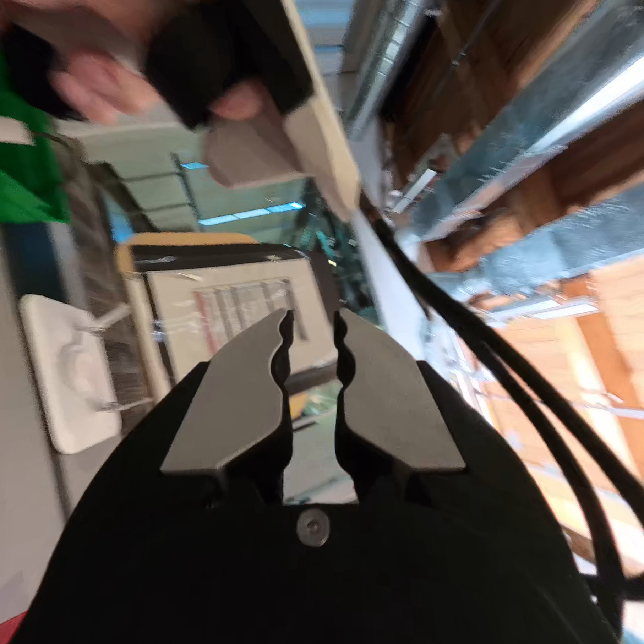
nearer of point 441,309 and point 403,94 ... point 441,309
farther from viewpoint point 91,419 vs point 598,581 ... point 91,419
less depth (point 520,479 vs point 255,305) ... point 520,479
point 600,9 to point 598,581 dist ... 82.1 inches
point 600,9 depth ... 48.4 inches
